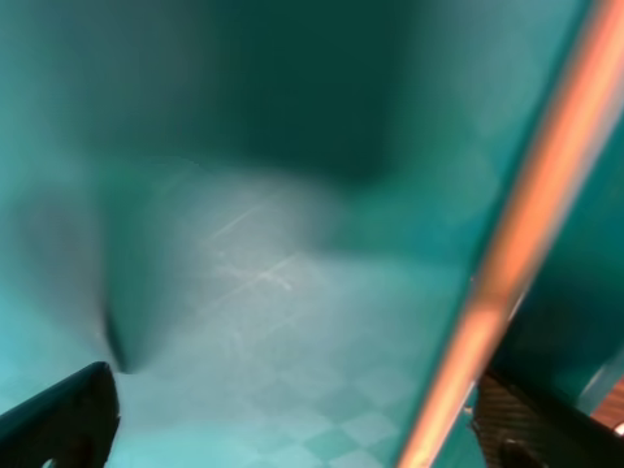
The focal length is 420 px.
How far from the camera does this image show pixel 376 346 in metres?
0.096

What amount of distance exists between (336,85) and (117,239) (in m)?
0.052

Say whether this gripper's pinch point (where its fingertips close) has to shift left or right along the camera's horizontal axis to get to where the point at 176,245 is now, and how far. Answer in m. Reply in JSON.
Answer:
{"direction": "left", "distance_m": 0.023}

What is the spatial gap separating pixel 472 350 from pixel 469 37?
6.5 cm

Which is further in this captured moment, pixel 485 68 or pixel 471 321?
pixel 471 321

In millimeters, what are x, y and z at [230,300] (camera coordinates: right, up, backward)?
(-18, -15, -91)

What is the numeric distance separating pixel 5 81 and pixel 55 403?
56 mm

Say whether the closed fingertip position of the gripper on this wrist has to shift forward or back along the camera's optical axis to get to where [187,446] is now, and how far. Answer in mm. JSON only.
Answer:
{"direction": "forward", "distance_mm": 26}

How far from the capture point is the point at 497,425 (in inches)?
3.22

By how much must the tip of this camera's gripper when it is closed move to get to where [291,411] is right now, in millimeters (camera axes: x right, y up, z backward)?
(-1, -12, -15)

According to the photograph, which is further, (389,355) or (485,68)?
(389,355)

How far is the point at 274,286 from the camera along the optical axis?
0.089m

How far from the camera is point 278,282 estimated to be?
0.088m

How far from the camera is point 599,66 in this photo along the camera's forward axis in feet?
0.216

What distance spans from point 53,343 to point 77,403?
0.115 ft

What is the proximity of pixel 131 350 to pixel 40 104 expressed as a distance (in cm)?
5.9

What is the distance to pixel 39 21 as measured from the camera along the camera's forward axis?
0.214 ft

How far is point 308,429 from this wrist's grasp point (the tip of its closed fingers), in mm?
26

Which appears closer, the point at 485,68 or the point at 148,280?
the point at 485,68

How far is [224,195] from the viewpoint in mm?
78

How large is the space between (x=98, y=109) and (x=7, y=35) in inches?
0.70

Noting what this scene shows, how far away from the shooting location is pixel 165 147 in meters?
0.073

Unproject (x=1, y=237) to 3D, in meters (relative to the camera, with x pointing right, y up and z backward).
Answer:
(-0.065, -0.001, -0.086)

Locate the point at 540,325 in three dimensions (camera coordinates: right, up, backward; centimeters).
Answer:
(4.8, -1.9, -9.1)

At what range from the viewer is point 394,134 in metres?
0.071
